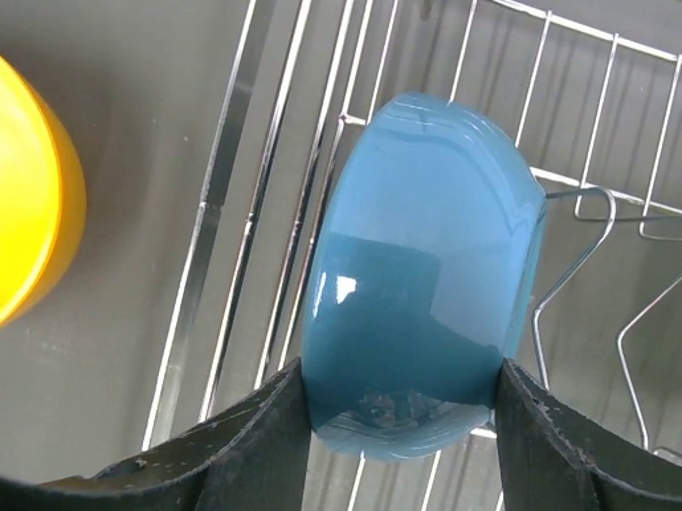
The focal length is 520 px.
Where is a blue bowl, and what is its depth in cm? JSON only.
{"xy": [432, 237], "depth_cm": 12.2}
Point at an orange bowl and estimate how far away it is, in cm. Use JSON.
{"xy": [28, 207], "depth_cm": 20.3}
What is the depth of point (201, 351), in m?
0.224
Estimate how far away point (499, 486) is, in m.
0.238
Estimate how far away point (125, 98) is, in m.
0.214
